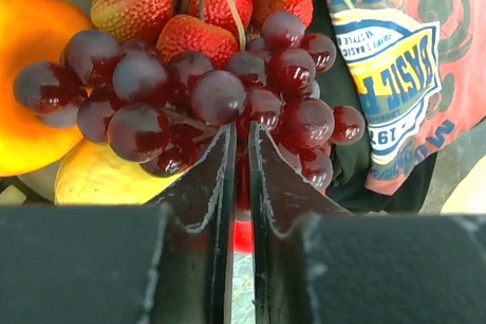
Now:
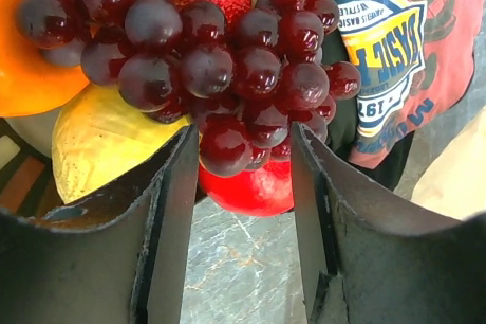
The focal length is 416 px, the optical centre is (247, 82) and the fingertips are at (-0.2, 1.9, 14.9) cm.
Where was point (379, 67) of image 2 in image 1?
[389, 94]
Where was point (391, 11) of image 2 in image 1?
[400, 34]
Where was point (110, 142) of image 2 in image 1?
[104, 195]
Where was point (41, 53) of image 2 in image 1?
[39, 118]
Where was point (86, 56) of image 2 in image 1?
[80, 116]
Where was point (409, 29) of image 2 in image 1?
[421, 51]
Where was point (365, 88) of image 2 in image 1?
[374, 116]
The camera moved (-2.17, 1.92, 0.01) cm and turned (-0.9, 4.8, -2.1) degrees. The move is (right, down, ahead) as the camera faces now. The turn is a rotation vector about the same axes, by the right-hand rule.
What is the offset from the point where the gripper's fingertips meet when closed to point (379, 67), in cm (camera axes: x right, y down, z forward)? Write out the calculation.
Match in image 1: (389, 94)
Lens distortion: small
Without the rotation = (389, 94) rotated by (0.9, -4.8, 2.1) degrees = (351, 92)
Shift in x = 351 - 379 = -28 px
Pixels from centre = 351 - 247 = 104 px
Depth = (focal length * move right - pixels from centre * move ahead) / shift = (416 * (-2.17) - 104 * 0.01) / (-28) = (-902.72 - 1.04) / (-28) = -903.76 / (-28) = 32.3 cm
Right of the camera = (x - centre x) * depth / focal length = (379 - 247) * 32.3 / 416 = 10.2 cm
Down from the camera = (y - centre y) * depth / focal length = (67 - 82) * 32.3 / 416 = -1.2 cm
From the fingertips = (right, down, depth) - fingertips = (10.2, -1.2, 32.3) - (-0.2, 1.9, 14.9) = (10.4, -3.1, 17.4) cm
Would closing now pinch that exact spot? no
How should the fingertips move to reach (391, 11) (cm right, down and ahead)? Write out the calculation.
Match in image 1: (400, 34)
Lens distortion: small
Without the rotation = (400, 34) rotated by (0.9, -4.8, 2.1) degrees = (363, 34)
Shift in x = 363 - 391 = -28 px
Pixels from centre = 363 - 247 = 116 px
Depth = (focal length * move right - pixels from centre * move ahead) / shift = (416 * (-2.17) - 116 * 0.01) / (-28) = (-902.72 - 1.16) / (-28) = -903.88 / (-28) = 32.3 cm
Right of the camera = (x - centre x) * depth / focal length = (391 - 247) * 32.3 / 416 = 11.2 cm
Down from the camera = (y - centre y) * depth / focal length = (11 - 82) * 32.3 / 416 = -5.5 cm
From the fingertips = (right, down, depth) - fingertips = (11.2, -5.5, 32.3) - (-0.2, 1.9, 14.9) = (11.4, -7.4, 17.4) cm
Would closing now pinch that exact spot? no
